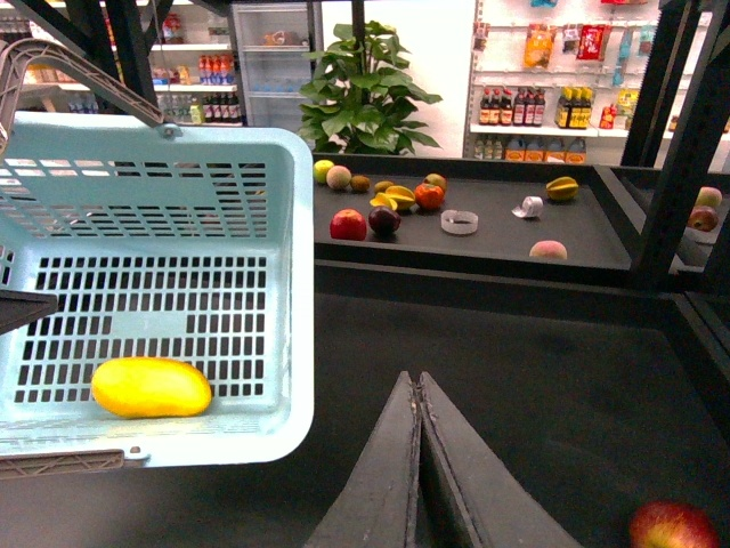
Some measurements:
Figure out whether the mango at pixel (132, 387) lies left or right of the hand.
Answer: It's left for the mango at pixel (132, 387).
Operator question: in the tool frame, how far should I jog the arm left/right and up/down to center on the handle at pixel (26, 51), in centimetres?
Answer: It's 21.5 cm to the left and 5.3 cm up in the gripper's frame.
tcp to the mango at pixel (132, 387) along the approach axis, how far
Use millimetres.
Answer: 248 mm from the fingertips.
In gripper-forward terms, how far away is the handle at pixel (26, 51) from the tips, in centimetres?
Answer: Around 23.1 cm to go.
